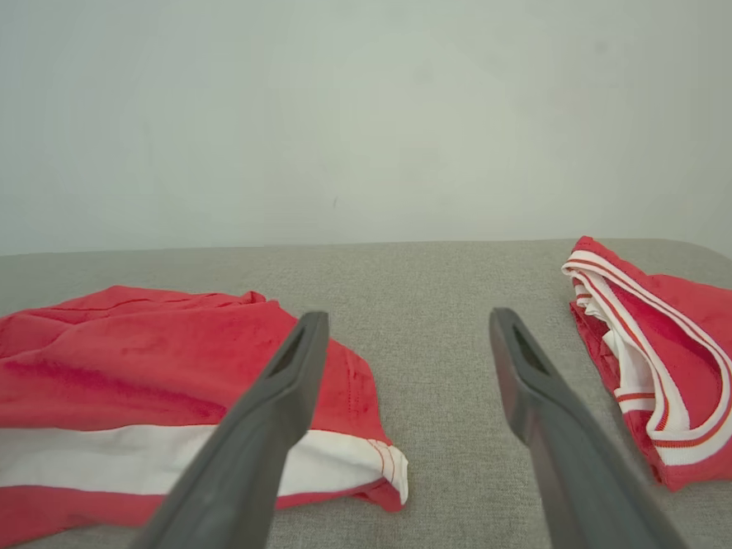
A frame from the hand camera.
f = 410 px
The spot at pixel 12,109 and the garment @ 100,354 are 68.6 cm apart.
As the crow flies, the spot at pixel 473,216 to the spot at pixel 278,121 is 33.2 cm.
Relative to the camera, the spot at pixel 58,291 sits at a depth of 44.6 cm.
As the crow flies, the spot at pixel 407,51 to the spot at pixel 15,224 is 75.1 cm.
